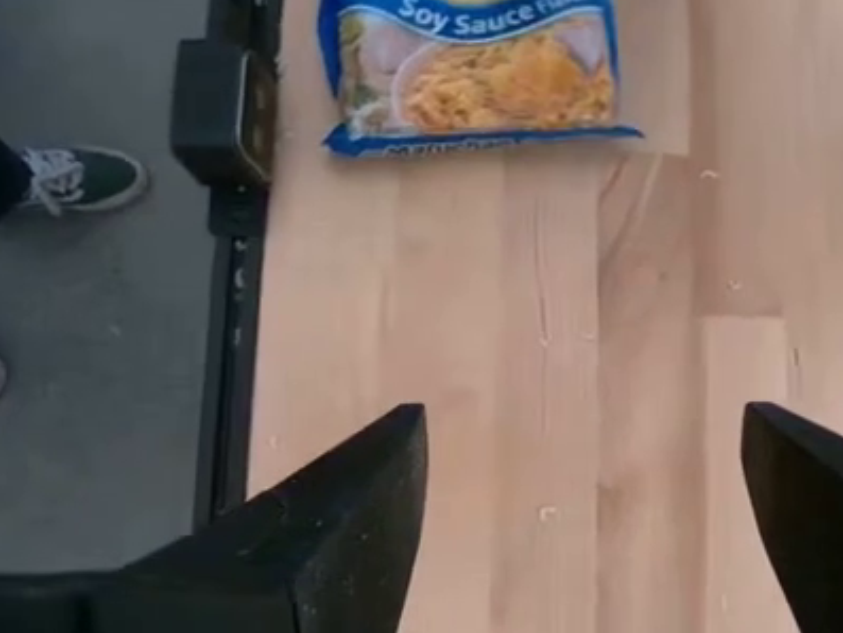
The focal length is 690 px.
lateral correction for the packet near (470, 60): left
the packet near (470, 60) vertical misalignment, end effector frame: 52 mm up
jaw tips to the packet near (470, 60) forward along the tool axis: 208 mm
